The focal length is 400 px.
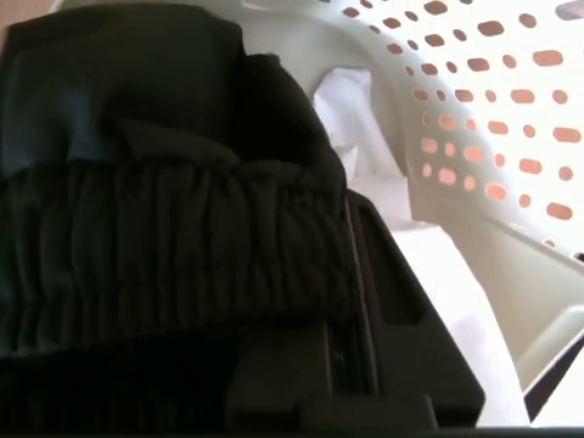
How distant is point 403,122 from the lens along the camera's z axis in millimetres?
489

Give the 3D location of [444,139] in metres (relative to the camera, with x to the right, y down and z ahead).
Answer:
(0.175, -0.091, 0.448)

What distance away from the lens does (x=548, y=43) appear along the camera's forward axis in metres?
0.279

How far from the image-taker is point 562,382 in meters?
0.296

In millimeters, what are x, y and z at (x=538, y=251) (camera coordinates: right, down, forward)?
(225, 29, 356)

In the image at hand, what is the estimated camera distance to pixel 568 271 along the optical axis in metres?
0.331

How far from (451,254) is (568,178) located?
12.8 cm

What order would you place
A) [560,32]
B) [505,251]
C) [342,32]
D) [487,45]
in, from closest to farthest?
[560,32], [487,45], [505,251], [342,32]

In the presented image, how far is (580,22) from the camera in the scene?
0.824 ft

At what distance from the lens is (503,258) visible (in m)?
0.376

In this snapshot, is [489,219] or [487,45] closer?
[487,45]

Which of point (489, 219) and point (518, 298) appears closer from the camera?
point (518, 298)

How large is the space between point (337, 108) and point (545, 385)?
13.90 inches

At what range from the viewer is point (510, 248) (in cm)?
37.5

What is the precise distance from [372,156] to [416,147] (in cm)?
5.6

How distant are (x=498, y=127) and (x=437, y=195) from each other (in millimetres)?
114

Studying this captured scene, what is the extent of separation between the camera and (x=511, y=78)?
0.330 metres

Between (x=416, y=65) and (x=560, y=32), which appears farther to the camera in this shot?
(x=416, y=65)

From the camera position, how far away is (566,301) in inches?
12.72

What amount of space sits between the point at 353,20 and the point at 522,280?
31.3cm

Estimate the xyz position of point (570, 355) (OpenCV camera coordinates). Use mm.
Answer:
(219, 108, 305)

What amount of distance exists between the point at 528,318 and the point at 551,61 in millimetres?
209

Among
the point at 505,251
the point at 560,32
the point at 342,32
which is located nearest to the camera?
the point at 560,32
